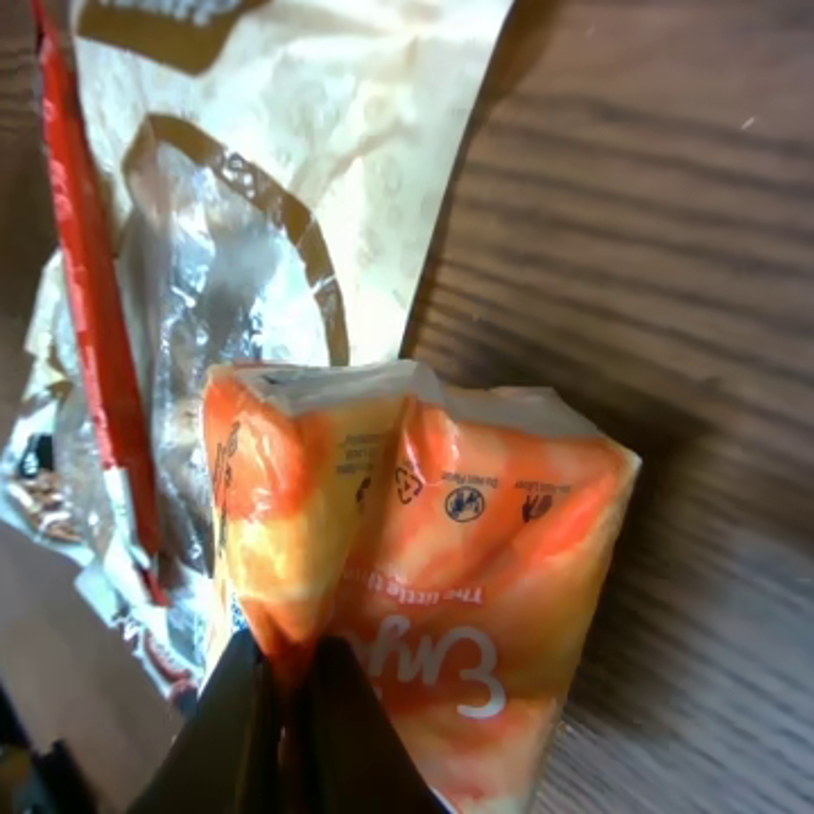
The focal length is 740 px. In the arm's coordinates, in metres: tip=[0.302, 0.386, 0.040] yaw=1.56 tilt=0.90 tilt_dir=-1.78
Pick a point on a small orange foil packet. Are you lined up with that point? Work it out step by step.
Small orange foil packet: at (426, 555)
Going straight down, the gripper lands at: (530, 559)
Offset right in the picture ≈ 0.009 m (as if seen from straight overhead; perspective puts the point's pixel left of the landing spot)
Offset up in the picture ≈ 0.016 m
Picture right, in the arm's axes = (cos(yaw), sin(yaw)) = (cos(1.56), sin(1.56)) = (0.011, 1.000)
Picture up, in the arm's axes = (-sin(yaw), cos(yaw)) = (-1.000, 0.011)
Move = offset right × picture right + offset up × picture up = 0.009 × (0.011, 1.000) + 0.016 × (-1.000, 0.011) = (-0.016, 0.009) m
New position = tip + move = (0.302, 0.386) + (-0.016, 0.009) = (0.286, 0.395) m
Length of the move = √((-0.016)² + 0.009²) = 0.018 m
Lined up (within 0.02 m)? 0.018 < 0.02, so yes
